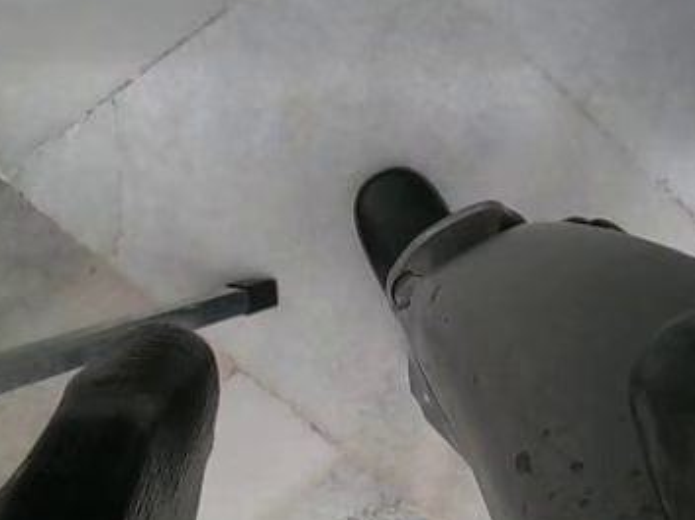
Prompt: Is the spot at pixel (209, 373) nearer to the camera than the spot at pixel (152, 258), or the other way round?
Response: spot at pixel (209, 373)

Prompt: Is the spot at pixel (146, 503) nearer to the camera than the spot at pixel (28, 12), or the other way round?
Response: spot at pixel (146, 503)

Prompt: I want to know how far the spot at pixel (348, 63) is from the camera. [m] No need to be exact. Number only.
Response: 0.55

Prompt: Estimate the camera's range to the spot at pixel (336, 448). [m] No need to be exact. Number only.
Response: 0.61

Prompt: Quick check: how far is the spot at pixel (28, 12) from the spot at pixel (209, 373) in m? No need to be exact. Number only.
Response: 0.52

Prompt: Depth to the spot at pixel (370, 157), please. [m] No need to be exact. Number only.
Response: 0.57

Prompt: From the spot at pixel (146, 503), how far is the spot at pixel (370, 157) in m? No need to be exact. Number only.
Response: 0.51

